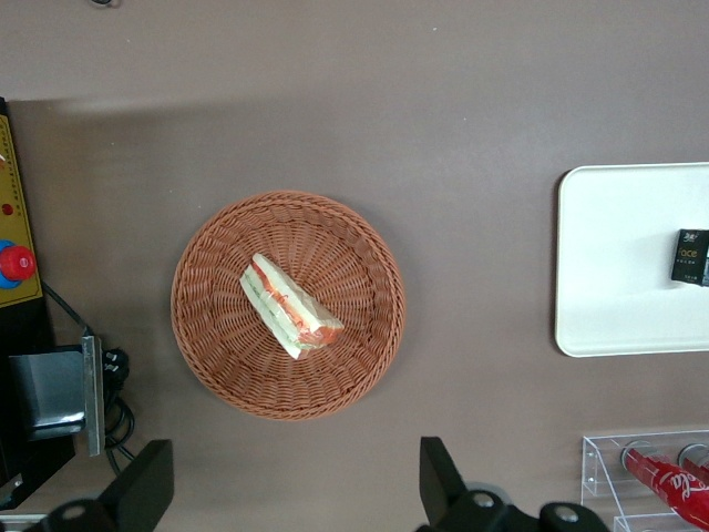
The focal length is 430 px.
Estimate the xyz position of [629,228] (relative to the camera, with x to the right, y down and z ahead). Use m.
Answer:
(0.376, -0.059, 0.590)

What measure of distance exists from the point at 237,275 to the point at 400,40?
370 millimetres

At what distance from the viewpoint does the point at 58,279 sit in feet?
1.887

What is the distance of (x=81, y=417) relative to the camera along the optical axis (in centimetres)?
53.6

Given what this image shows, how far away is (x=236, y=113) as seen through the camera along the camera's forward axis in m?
0.555

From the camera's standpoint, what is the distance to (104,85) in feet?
1.790

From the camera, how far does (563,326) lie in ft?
1.985

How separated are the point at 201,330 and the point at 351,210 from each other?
0.249 meters

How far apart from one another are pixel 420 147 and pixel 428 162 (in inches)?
0.85

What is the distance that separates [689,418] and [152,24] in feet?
3.025

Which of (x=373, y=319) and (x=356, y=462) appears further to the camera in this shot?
(x=356, y=462)

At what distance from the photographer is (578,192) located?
58.1 cm

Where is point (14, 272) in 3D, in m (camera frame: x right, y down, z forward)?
(-0.396, 0.001, 0.494)

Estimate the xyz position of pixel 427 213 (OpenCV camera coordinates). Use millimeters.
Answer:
(94, -79, 580)

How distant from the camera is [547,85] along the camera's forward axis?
22.16 inches

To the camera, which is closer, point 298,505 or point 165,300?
point 165,300

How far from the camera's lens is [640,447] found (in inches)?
24.96

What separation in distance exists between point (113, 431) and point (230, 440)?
0.514ft

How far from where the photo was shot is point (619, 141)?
575 millimetres

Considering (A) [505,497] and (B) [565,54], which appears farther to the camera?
(A) [505,497]

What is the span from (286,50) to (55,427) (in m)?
0.553
